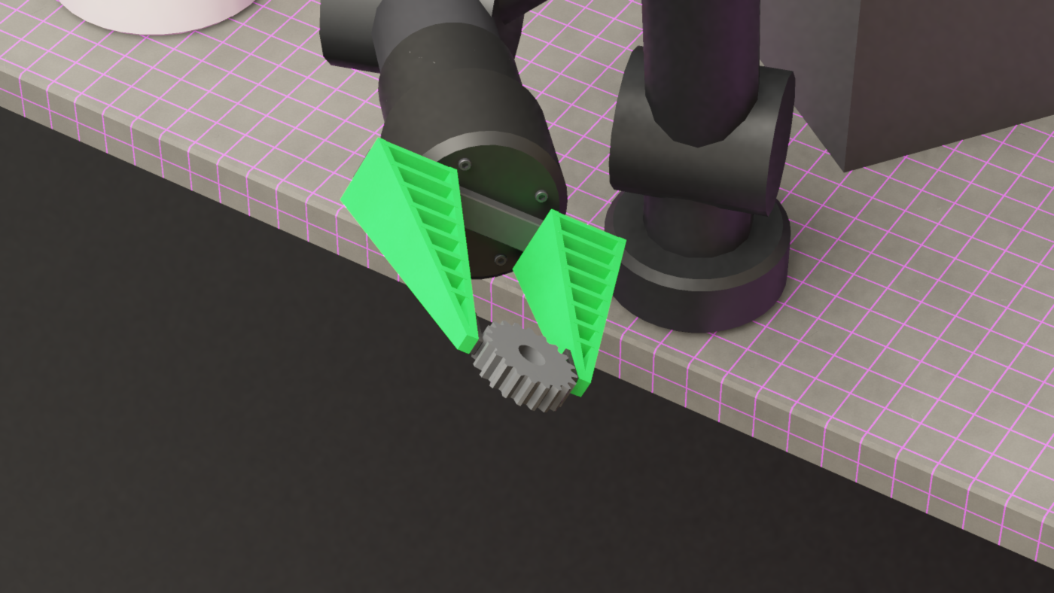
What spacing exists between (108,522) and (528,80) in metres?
1.040

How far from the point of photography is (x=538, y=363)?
3.510 ft

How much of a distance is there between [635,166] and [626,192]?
0.246ft

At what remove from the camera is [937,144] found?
1535 mm

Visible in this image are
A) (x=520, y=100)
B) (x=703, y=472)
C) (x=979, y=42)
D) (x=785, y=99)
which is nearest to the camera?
(x=520, y=100)

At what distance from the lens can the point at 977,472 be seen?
137.1 cm

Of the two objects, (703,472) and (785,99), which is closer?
(785,99)

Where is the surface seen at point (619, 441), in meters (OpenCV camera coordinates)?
(0.079, 0.124, 2.577)

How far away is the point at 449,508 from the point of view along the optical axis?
2.520 m

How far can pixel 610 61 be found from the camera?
1.587 m

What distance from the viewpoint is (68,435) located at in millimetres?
2581

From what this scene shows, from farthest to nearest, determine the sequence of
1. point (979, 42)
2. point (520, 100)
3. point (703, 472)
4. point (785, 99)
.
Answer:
point (703, 472) → point (979, 42) → point (785, 99) → point (520, 100)

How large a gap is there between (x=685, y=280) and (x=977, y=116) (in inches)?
8.40

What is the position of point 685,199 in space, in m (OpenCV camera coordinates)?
(0.074, -0.045, 1.399)

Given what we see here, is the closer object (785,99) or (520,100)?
(520,100)

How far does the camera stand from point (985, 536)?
137.7 cm

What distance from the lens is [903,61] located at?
148.6 cm

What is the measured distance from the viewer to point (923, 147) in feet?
5.030

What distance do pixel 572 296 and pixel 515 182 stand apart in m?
0.060

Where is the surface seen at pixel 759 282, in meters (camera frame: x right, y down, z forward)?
(0.110, -0.007, 1.422)

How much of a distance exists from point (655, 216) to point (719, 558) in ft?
3.586

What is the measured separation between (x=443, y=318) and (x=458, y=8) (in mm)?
208
